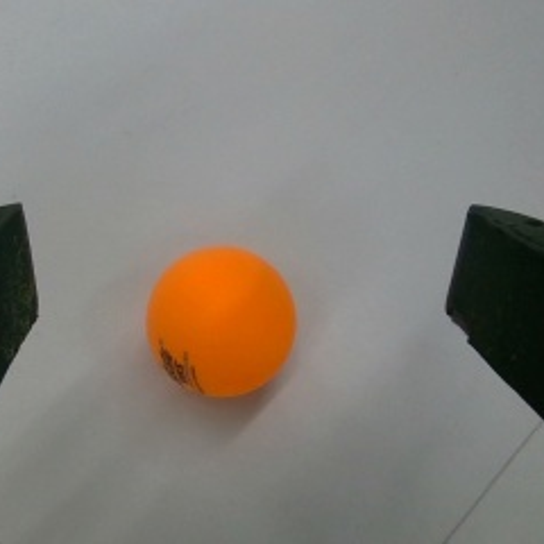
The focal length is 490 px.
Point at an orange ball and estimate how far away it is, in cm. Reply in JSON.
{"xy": [223, 323], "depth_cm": 11.6}
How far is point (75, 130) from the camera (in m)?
0.175
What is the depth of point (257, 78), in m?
0.186
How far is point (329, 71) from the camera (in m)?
0.190
